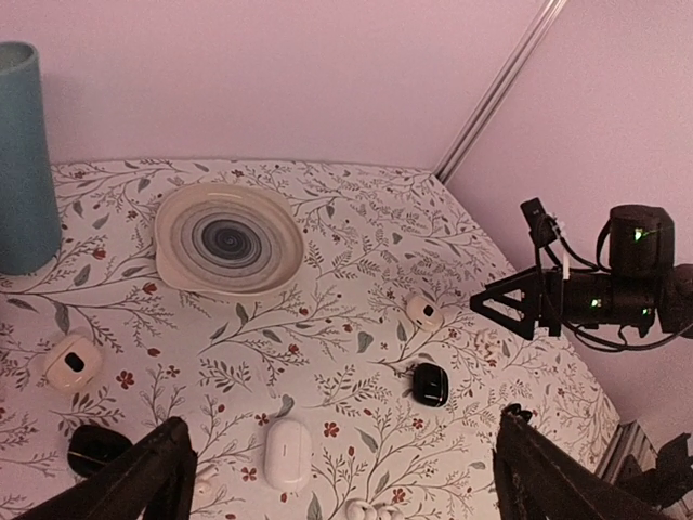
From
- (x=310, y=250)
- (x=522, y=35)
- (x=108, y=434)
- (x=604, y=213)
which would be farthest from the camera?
(x=522, y=35)

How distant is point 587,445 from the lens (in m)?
0.45

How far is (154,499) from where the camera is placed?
75 millimetres

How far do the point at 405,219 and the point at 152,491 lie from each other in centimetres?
61.7

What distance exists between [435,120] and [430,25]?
23.3 centimetres

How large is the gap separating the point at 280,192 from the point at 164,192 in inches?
7.00

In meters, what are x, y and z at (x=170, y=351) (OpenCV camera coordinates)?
(-0.163, 0.091, 0.315)

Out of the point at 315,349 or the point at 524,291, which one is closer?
the point at 524,291

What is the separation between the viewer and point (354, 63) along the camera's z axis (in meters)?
0.53

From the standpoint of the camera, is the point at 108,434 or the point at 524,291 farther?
the point at 524,291

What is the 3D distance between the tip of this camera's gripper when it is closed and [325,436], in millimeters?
260

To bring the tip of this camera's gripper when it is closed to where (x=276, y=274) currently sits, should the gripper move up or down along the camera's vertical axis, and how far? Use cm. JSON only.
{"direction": "up", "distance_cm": 2.9}

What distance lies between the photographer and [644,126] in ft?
1.64

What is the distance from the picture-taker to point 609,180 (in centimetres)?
57.6

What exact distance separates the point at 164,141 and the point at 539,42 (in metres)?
0.76

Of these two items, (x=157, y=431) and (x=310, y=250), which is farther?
(x=310, y=250)

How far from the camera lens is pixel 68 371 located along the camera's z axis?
235 millimetres

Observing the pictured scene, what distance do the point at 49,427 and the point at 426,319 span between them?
432mm

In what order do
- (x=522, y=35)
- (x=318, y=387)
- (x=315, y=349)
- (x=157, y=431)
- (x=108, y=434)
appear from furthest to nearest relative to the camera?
1. (x=522, y=35)
2. (x=315, y=349)
3. (x=318, y=387)
4. (x=108, y=434)
5. (x=157, y=431)

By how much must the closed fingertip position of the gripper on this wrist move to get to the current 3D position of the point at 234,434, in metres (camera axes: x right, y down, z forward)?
(-0.095, 0.105, 0.194)

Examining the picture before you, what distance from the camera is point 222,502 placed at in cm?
24.2

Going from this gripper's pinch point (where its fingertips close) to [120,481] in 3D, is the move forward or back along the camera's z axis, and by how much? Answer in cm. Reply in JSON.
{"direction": "back", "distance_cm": 3.4}

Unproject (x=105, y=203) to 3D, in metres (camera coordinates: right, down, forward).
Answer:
(-0.295, -0.065, 0.391)

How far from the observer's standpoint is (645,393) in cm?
52.8

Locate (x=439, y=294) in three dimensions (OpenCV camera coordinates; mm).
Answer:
(145, 59, 545)

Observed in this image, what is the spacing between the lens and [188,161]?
1.677 ft

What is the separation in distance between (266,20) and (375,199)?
357 millimetres
